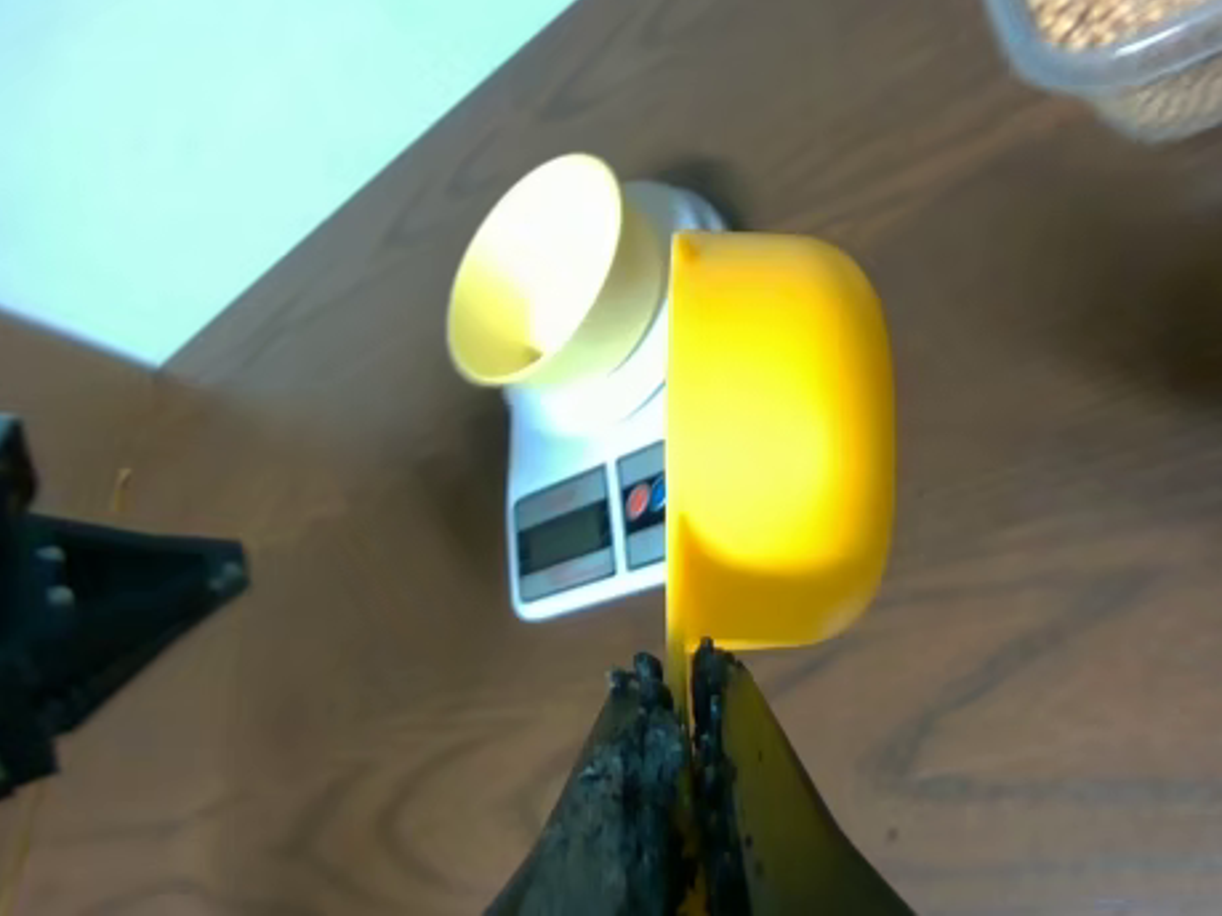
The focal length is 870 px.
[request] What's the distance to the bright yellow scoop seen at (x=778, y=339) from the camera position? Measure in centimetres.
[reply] 10cm
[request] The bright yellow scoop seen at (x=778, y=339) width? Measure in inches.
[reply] 1in
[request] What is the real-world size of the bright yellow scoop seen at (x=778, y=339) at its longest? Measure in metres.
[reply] 0.05m
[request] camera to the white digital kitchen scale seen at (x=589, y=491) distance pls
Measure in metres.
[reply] 0.42m
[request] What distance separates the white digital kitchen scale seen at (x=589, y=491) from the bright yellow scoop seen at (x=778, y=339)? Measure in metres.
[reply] 0.33m
